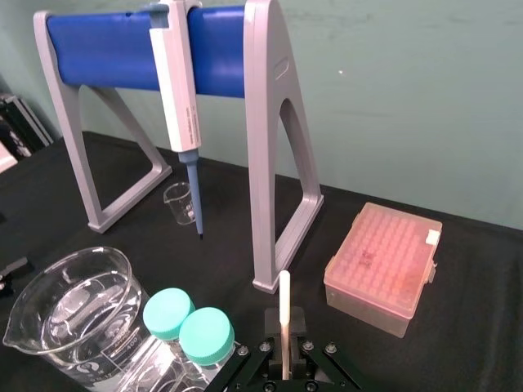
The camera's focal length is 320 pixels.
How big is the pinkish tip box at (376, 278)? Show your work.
Physical size ~ 12.4 cm
Edges: (358, 317), (407, 213)
Size in pixels = sqrt((407 - 358)**2 + (317 - 213)**2) = 115 px
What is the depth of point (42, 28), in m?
0.35
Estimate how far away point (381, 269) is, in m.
0.31
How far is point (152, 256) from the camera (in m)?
0.43
